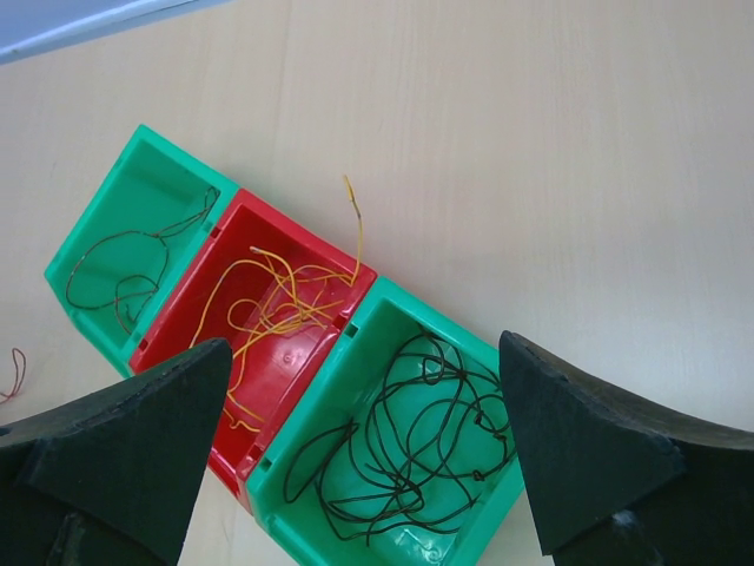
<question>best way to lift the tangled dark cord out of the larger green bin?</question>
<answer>pinch one loose strand, lift slowly</answer>
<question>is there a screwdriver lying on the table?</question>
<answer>No, there's no screwdriver in view.</answer>
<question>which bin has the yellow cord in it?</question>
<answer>the red one in the middle</answer>
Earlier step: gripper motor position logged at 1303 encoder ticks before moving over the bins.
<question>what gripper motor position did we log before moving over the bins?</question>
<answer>1303 encoder ticks</answer>
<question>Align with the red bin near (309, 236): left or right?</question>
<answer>Left.</answer>
